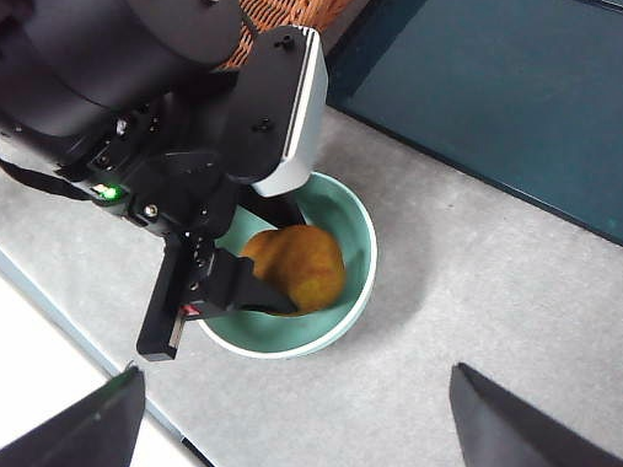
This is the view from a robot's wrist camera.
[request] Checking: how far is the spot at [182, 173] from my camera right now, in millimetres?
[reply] Somewhere near 245 mm.
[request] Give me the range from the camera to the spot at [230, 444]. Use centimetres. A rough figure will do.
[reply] Roughly 35 cm from the viewpoint.
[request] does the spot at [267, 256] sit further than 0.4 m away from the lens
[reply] no
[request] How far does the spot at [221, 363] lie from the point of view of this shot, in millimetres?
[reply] Roughly 371 mm from the viewpoint.
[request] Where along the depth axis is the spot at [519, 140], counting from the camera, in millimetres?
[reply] I'd estimate 372 mm.
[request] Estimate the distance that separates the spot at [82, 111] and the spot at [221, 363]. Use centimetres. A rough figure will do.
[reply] 23 cm or so.
